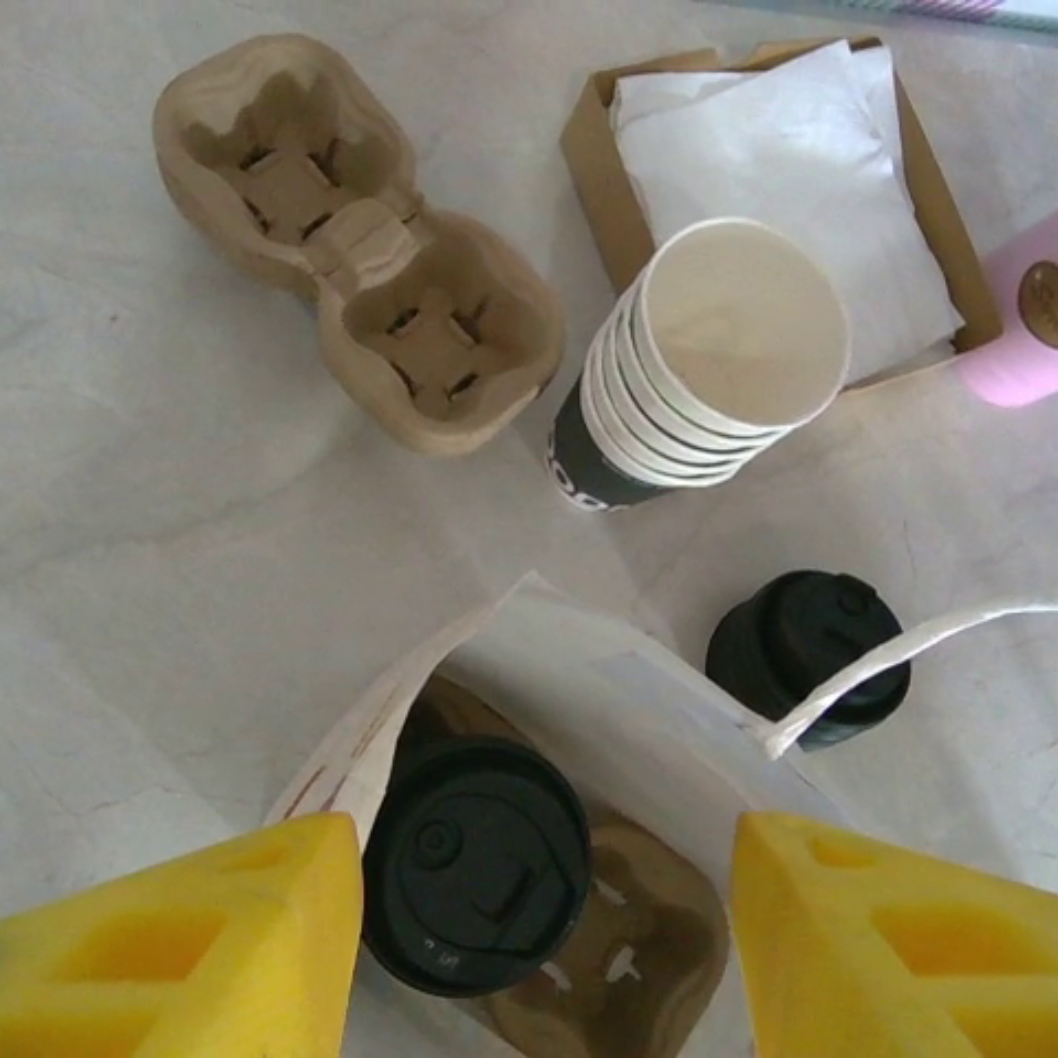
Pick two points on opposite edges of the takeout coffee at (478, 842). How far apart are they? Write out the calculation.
True size: about 8.7 cm
Endpoints: (478, 735), (478, 997)
Apparent size = 997 - 735 = 262 px
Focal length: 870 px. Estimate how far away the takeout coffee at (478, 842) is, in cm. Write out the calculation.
Depth = focal length * true size / apparent size = 870 * 8.7 / 262 = 28.9 cm
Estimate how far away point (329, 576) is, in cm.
44.0
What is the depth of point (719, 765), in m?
0.248
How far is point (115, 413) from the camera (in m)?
0.426
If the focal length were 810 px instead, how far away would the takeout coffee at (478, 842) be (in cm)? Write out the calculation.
Depth = focal length * true size / apparent size = 810 * 8.7 / 262 = 26.9 cm
